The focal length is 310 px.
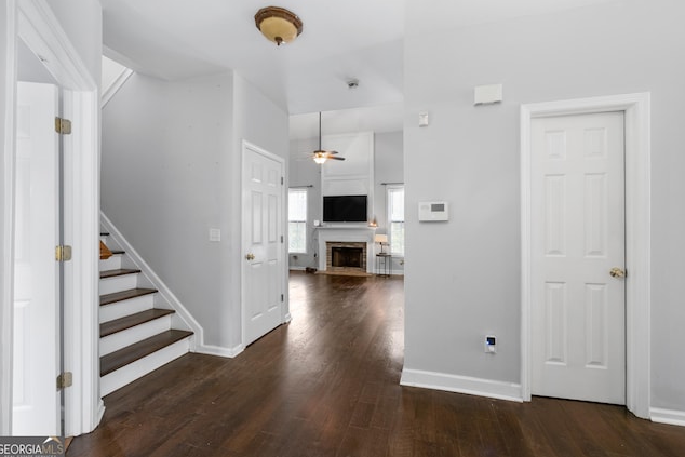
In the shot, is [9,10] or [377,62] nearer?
[9,10]

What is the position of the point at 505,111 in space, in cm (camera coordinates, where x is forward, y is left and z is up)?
(233, -120, 86)

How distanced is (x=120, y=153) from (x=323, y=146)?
5.95 meters

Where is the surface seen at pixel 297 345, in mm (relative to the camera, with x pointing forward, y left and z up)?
(3357, 482, -1252)

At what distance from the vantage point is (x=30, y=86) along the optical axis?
180 centimetres

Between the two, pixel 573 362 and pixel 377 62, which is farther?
pixel 377 62

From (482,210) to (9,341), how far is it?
2622mm

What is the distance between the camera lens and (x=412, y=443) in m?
1.84

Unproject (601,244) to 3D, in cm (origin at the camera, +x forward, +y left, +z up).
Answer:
(226, -186, -12)

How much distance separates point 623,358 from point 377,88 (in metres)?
3.25

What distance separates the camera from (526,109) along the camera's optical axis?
7.46ft

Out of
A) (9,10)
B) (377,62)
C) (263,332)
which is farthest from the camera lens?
(263,332)

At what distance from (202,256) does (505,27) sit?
3.29 metres

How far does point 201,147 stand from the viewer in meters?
3.20

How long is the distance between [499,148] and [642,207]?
3.20 feet

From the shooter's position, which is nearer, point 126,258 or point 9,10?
point 9,10

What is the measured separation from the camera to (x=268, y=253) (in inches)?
150

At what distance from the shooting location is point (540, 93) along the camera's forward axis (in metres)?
2.26

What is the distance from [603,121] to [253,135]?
10.2 ft

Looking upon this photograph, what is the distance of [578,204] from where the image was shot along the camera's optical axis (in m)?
2.29

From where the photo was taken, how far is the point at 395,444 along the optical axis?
1.83 meters

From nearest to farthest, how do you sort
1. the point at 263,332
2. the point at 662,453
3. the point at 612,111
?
the point at 662,453 < the point at 612,111 < the point at 263,332

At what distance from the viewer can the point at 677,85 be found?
6.71ft
